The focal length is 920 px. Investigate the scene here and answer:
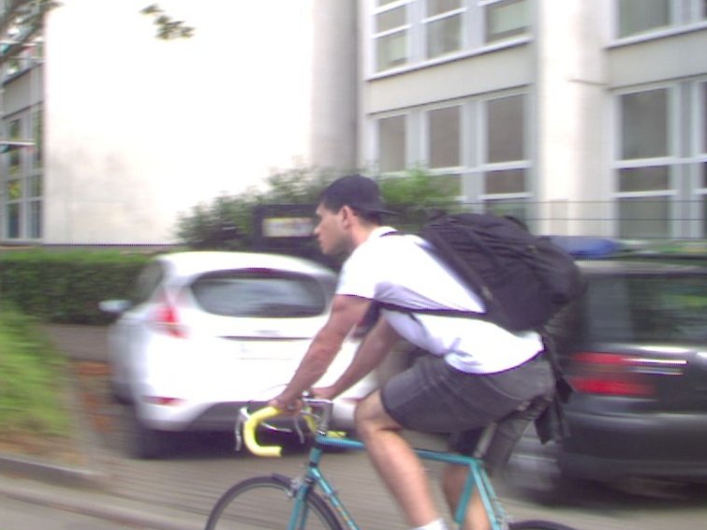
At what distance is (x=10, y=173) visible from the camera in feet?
71.1

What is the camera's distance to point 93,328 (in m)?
14.9

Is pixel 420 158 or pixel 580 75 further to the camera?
pixel 420 158

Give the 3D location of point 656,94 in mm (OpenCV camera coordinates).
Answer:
(6080, -3318, 18801)

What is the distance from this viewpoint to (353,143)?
2323 centimetres

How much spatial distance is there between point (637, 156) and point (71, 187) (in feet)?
37.8

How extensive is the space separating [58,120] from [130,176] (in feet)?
6.31

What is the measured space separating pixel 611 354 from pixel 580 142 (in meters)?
15.3

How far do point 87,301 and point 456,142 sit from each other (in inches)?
435

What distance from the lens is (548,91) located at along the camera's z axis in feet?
55.9

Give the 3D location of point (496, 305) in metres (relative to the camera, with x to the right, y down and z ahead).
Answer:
(0.42, 0.12, 2.77)

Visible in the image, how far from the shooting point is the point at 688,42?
54.0 feet

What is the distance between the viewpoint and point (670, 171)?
1751 centimetres

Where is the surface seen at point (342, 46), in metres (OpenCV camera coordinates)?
(-0.31, -5.28, 22.97)

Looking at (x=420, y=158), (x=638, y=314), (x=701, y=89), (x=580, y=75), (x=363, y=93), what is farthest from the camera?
(x=363, y=93)

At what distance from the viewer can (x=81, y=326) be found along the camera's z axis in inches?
598

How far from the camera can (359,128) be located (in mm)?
23201

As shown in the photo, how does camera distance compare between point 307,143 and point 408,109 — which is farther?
point 307,143

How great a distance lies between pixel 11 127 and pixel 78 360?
38.6 ft

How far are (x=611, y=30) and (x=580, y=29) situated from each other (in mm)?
838

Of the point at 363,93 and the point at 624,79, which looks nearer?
the point at 624,79

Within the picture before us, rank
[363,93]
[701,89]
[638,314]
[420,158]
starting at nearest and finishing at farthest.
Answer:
[638,314] < [701,89] < [420,158] < [363,93]

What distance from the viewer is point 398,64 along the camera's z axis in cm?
2405
